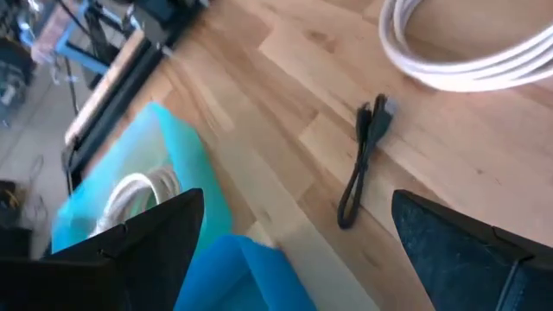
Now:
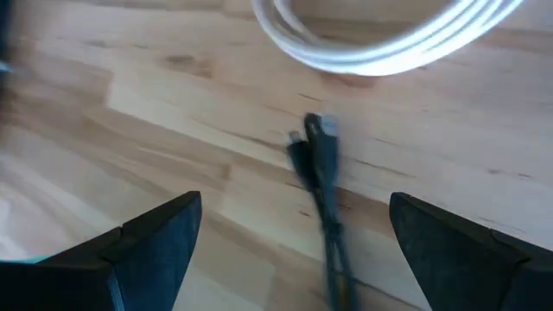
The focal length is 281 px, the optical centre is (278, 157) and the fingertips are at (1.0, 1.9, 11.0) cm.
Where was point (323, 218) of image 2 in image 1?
[359, 160]
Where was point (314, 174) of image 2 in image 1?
[366, 133]
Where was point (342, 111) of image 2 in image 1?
[405, 103]
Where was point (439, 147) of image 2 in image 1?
[454, 145]
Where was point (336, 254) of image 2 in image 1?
[356, 185]
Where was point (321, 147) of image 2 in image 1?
[377, 118]
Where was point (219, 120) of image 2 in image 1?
[324, 81]
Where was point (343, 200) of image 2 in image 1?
[377, 155]
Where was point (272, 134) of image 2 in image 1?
[354, 101]
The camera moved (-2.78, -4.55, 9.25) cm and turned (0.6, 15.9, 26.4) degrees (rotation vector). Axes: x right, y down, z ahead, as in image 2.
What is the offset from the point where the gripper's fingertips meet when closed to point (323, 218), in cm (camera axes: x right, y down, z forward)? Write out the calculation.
Match in image 1: (359, 160)
Lens distortion: small
Without the rotation = (359, 160) rotated by (-0.6, -15.9, -26.4) degrees = (275, 145)
Parallax in y = 145 − 218 = -73 px
Pixels from centre = 145 − 157 = -12 px
Depth = (focal length × move down − pixels from centre × move ahead) / parallax = (281 × (-4.55) − (-12) × 9.25) / (-73) = (-1278.55 − (-111)) / (-73) = -1167.55 / (-73) = 16.0 cm
Right of the camera = (x − centre x) × depth / focal length = (323 − 278) × 16.0 / 281 = 2.6 cm
Down from the camera = (y − centre y) × depth / focal length = (218 − 157) × 16.0 / 281 = 3.5 cm
Offset = (right, down, depth) − fingertips = (2.6, 3.5, 16.0) − (1.0, 1.9, 11.0) = (1.6, 1.6, 5.0) cm
Would the fingertips close on that exact spot? no
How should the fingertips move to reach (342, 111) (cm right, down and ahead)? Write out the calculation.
Match in image 1: (405, 103)
Lens distortion: small
Without the rotation = (405, 103) rotated by (-0.6, -15.9, -26.4) degrees = (289, 79)
Parallax in x = 289 − 342 = -53 px
Pixels from centre = 289 − 278 = 11 px
Depth = (focal length × move right − pixels from centre × move ahead) / parallax = (281 × (-2.78) − 11 × 9.25) / (-53) = (-781.18 − 101.75) / (-53) = -882.93 / (-53) = 16.7 cm
Right of the camera = (x − centre x) × depth / focal length = (342 − 278) × 16.7 / 281 = 3.8 cm
Down from the camera = (y − centre y) × depth / focal length = (111 − 157) × 16.7 / 281 = -2.7 cm
Offset = (right, down, depth) − fingertips = (3.8, -2.7, 16.7) − (1.0, 1.9, 11.0) = (2.8, -4.6, 5.7) cm
Would the fingertips close on that exact spot? no
